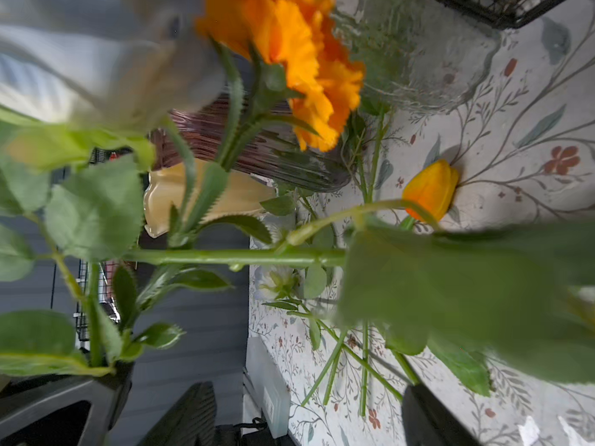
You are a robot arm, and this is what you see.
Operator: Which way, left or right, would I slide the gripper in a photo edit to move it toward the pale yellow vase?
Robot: left
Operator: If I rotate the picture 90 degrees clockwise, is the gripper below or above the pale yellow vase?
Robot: below
